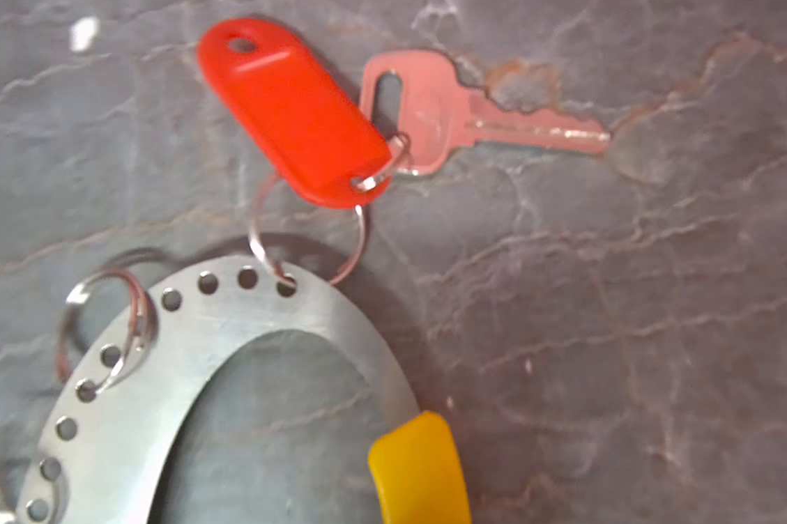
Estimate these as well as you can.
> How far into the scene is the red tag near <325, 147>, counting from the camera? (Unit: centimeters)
10 cm
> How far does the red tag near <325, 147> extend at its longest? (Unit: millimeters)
49 mm
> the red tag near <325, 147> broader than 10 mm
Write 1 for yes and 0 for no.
1
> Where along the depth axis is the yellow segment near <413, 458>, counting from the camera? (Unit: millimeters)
91 mm
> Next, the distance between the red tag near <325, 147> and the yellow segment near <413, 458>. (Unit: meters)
0.06 m
